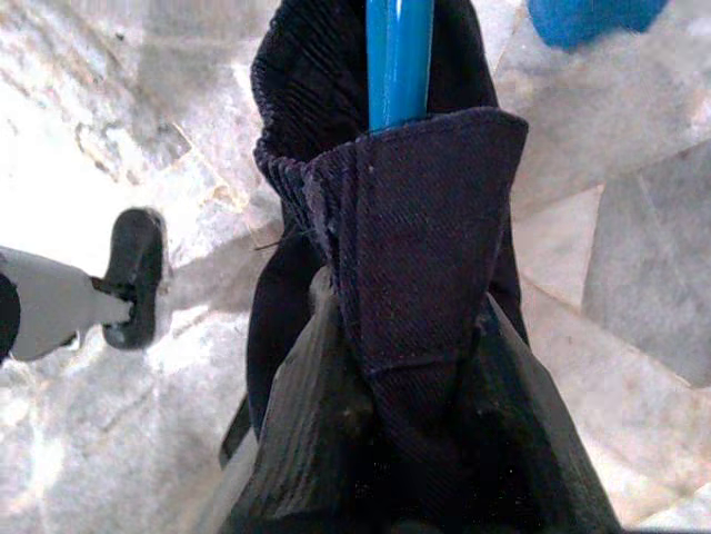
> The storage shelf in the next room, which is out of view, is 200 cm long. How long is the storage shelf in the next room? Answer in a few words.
200 cm
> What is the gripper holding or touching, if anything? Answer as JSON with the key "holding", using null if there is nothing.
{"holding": "dark fabric"}
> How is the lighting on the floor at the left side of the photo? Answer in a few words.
Very bright, partly washed out
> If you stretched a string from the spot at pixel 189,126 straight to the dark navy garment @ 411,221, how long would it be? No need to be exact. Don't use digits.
Sixty-five centimetres
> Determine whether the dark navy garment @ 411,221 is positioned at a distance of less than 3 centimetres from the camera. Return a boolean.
False
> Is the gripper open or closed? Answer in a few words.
Closed on something
